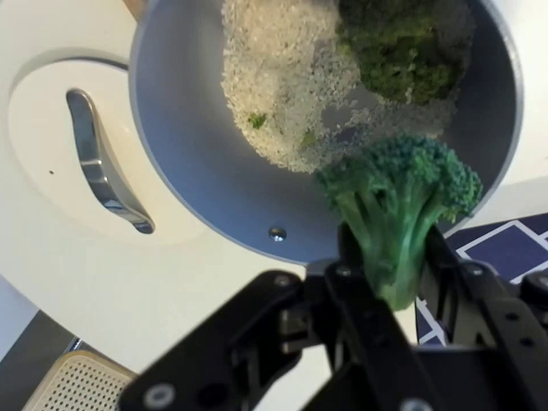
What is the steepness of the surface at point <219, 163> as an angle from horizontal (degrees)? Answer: 89°
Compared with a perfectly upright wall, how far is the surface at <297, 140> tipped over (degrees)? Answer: 77°
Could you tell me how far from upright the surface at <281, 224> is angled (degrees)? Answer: 7°
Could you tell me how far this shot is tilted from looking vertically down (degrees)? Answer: 42°
